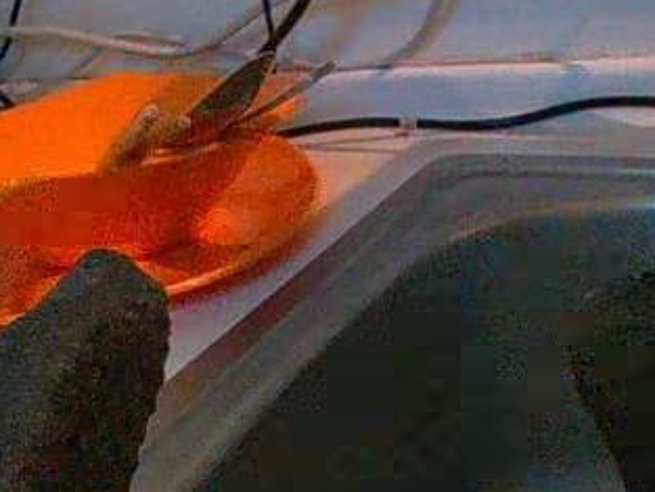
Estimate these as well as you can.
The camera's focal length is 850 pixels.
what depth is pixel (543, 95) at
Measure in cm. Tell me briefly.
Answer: Roughly 46.9 centimeters from the viewpoint.
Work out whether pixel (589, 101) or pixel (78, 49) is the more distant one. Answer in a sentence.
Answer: Pixel (78, 49) is further.
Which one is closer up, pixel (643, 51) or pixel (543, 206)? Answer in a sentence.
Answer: It looks like pixel (543, 206) is nearer.
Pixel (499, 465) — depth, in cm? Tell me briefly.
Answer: Close to 39.0 centimeters.
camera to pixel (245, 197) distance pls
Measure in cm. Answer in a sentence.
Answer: It's about 41.4 centimeters away.
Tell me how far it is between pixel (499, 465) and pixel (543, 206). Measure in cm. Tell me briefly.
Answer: Looks like 12.2 centimeters.
